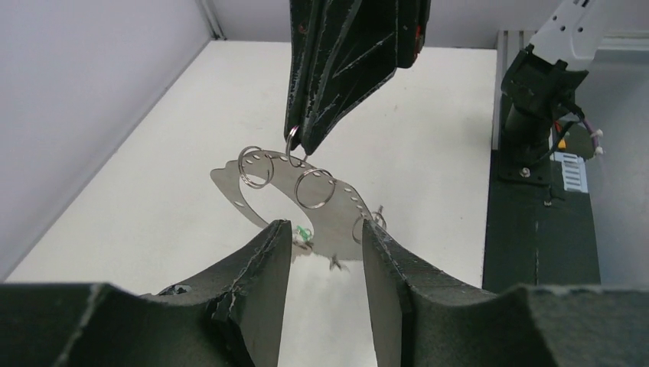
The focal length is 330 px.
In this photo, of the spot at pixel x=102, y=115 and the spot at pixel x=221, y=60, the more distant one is the spot at pixel x=221, y=60.
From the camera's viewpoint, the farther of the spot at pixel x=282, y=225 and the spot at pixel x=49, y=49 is the spot at pixel x=49, y=49.
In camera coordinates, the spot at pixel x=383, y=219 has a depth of 0.479 meters.
